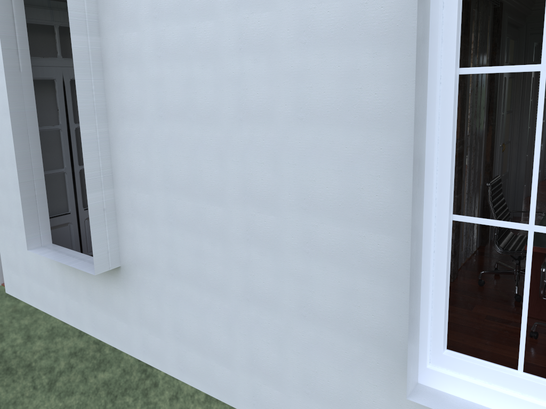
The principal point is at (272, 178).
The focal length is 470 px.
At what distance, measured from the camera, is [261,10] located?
7.56 feet

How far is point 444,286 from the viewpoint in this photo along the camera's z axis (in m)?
1.85

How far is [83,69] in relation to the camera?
3.04m

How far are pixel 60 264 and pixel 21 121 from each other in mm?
1204

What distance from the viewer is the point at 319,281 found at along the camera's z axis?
2361 millimetres

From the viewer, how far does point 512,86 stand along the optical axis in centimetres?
636

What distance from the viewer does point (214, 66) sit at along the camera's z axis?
8.35ft

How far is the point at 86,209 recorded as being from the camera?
4.95m

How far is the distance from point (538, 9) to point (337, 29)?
5.48 m

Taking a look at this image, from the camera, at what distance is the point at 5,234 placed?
4.49 metres

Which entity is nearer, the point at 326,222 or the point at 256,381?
the point at 326,222

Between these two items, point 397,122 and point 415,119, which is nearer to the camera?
point 415,119

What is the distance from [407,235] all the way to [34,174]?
3062 millimetres

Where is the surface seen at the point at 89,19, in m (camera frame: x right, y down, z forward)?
(-1.18, -1.02, 3.03)

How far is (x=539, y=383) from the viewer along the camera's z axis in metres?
1.69

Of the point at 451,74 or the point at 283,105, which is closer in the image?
the point at 451,74

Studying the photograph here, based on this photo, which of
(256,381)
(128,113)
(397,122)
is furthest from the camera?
(128,113)

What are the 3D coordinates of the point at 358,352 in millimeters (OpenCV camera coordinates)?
(415, 845, 2289)

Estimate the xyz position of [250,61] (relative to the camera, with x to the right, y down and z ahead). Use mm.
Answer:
(-115, -592, 2394)

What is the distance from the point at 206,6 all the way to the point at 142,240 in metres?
1.59

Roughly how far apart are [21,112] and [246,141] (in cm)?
218

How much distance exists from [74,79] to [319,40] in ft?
12.5

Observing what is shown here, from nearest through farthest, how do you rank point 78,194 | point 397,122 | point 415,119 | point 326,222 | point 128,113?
point 415,119 < point 397,122 < point 326,222 < point 128,113 < point 78,194
